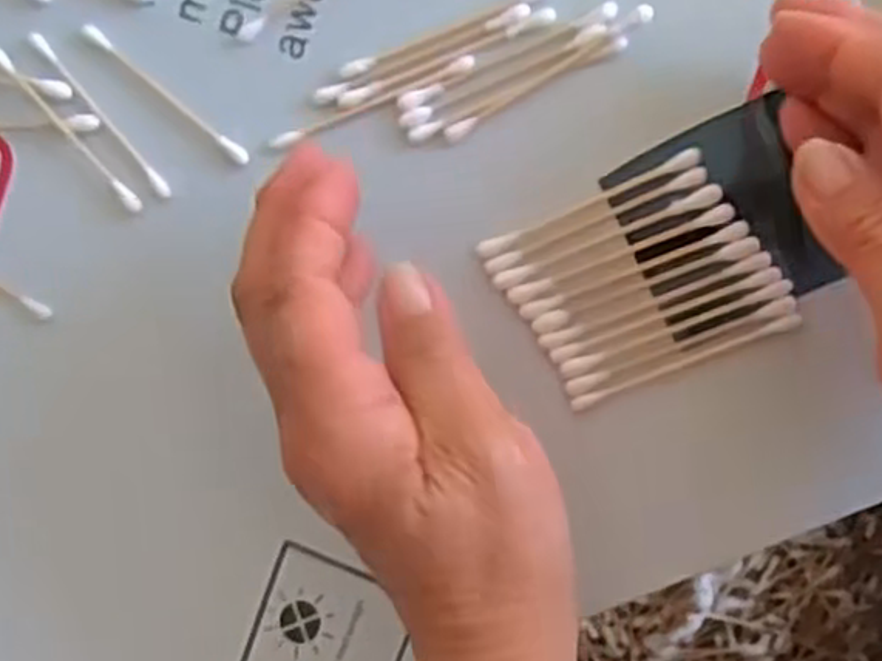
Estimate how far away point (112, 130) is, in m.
0.36
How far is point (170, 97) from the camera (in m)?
0.35
